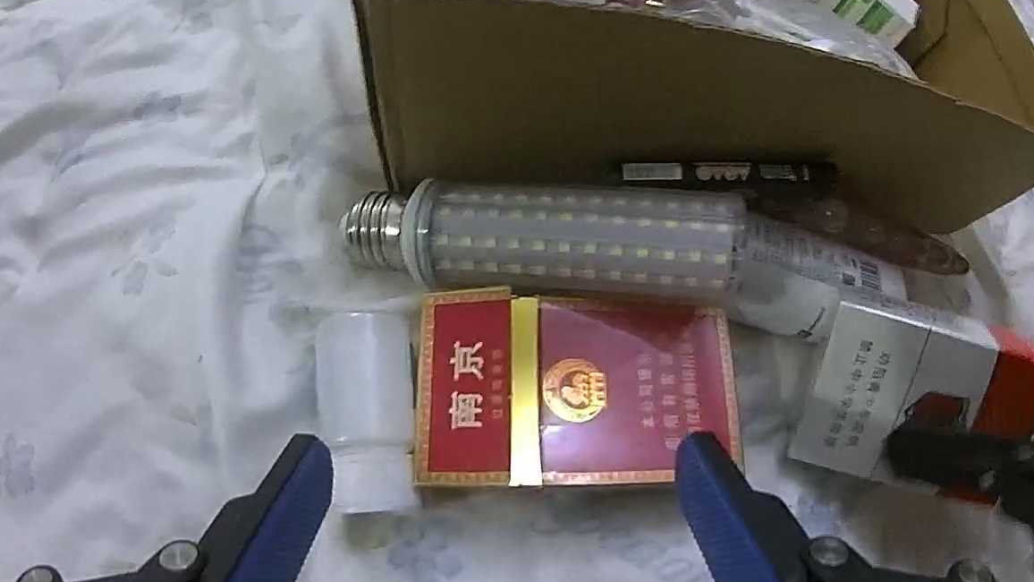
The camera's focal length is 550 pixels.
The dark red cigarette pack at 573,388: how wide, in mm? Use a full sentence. The true width of the dark red cigarette pack at 573,388 is 51 mm.
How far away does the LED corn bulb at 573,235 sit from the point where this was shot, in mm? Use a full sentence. The LED corn bulb at 573,235 is at a depth of 147 mm.
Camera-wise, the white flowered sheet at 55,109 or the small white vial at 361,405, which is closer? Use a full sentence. Comparing the white flowered sheet at 55,109 and the small white vial at 361,405, the smaller distance from the camera belongs to the small white vial.
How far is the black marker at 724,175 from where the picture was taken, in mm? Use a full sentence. The distance between the lens and the black marker at 724,175 is 156 mm.
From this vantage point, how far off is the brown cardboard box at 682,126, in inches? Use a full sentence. From where the picture was taken, the brown cardboard box at 682,126 is about 5.6 in away.
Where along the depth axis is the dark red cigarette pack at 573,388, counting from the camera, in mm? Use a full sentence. Measured from the camera, the dark red cigarette pack at 573,388 is 148 mm away.
